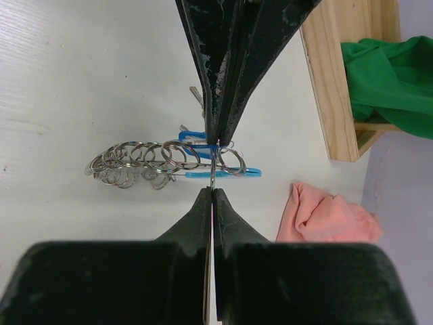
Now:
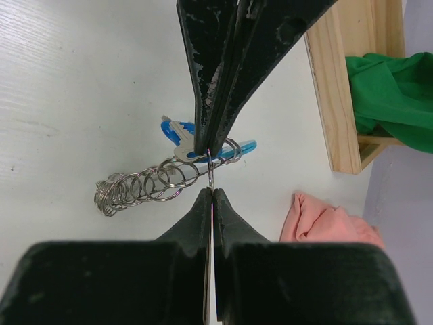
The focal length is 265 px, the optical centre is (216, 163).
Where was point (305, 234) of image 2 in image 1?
[304, 223]
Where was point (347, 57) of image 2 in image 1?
[342, 44]
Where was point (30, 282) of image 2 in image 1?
on the gripper
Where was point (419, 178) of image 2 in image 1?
[416, 163]
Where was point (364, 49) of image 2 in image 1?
[359, 35]
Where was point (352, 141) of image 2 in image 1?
[349, 129]
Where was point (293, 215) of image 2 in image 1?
[292, 205]
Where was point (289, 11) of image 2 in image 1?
moved
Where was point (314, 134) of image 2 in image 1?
[310, 123]
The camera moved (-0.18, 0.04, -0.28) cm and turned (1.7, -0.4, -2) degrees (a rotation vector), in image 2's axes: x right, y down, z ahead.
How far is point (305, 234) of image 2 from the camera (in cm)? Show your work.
Match in image 1: (304, 223)
Lens distortion: small
Without the rotation = (304, 223) rotated by (-1.7, 0.4, 2) degrees = (304, 235)
Shift in x = 304 - 305 = -1 px, too small to triangulate
Depth ≈ 41.7 cm
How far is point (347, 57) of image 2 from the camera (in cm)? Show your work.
Match in image 1: (342, 44)
Lens distortion: small
Without the rotation = (342, 44) rotated by (-1.7, 0.4, 2) degrees = (347, 57)
Shift in x = 347 - 347 = 0 px, too small to triangulate
Depth ≈ 47.4 cm
